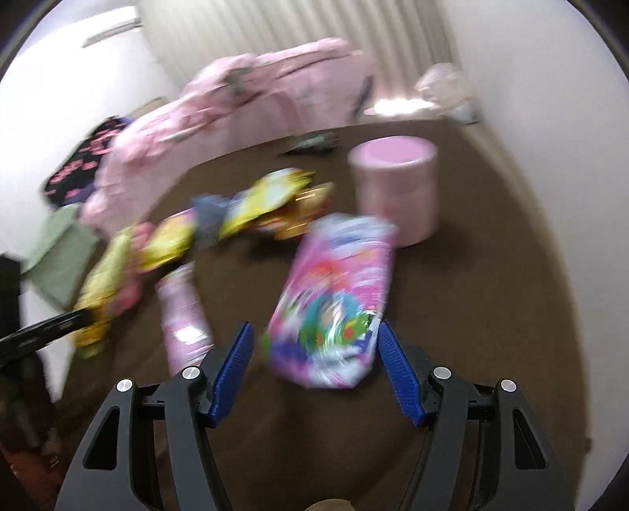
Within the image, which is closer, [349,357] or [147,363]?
[349,357]

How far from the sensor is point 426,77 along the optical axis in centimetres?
118.1

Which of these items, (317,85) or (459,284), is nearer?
(459,284)

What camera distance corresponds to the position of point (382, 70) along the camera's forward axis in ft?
4.950

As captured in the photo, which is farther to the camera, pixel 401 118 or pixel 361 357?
pixel 401 118

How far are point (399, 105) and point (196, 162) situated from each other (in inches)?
74.94

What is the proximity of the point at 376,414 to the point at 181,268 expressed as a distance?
0.214 meters

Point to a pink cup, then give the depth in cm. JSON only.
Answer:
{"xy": [394, 189], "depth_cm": 14.0}

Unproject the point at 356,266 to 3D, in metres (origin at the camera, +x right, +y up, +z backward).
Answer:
(0.024, -0.002, -0.140)

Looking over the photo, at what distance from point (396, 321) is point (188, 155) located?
650 millimetres

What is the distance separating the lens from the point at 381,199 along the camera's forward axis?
0.151m

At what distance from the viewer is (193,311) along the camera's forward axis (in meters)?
0.175

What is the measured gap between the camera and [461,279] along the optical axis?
0.452ft

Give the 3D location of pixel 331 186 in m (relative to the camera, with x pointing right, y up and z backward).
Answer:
(0.017, 0.082, -0.248)

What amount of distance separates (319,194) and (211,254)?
0.395ft

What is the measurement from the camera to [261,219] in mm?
198

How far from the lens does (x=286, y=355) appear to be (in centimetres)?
12.6

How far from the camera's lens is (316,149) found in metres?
0.314
